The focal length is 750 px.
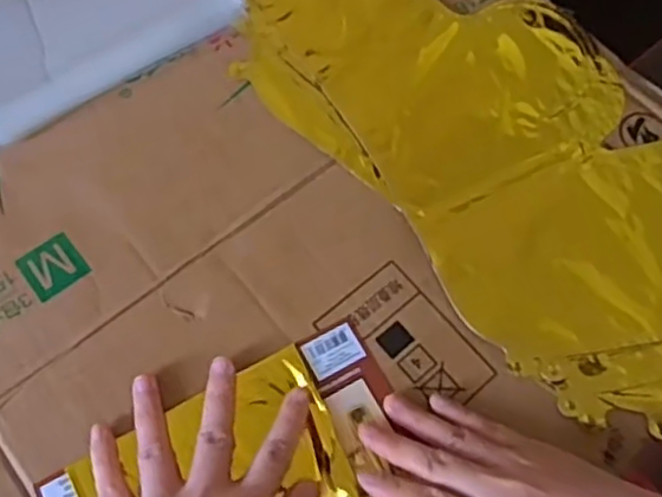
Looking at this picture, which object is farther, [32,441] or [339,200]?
[339,200]

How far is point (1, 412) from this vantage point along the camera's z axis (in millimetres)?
410

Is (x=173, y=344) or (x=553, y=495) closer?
(x=553, y=495)

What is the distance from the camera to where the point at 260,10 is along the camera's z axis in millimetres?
544

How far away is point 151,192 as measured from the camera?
47.3cm

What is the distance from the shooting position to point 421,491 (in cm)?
39.4

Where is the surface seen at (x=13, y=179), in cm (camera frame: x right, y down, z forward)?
(-20.2, -4.4, 46.5)

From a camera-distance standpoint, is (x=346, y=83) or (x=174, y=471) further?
(x=346, y=83)

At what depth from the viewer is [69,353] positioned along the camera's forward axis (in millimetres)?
424

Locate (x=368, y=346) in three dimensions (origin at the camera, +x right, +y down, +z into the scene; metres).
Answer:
(0.021, 0.056, 0.450)

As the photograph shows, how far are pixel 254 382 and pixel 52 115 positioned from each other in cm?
22.6

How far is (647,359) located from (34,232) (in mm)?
378

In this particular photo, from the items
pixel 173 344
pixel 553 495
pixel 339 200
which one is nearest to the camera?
pixel 553 495

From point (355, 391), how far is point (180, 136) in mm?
200

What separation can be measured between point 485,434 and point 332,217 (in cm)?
15.6

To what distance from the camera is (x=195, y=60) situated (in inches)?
20.52

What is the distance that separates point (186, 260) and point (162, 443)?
0.108 meters

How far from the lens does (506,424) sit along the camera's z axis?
440mm

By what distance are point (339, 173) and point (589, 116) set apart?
0.189 m

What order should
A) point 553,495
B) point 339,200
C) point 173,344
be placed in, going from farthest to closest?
1. point 339,200
2. point 173,344
3. point 553,495

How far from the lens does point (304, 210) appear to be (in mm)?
479

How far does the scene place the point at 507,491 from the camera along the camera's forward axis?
387 mm

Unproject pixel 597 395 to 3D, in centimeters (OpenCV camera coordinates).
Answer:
(15.3, 8.3, 45.2)
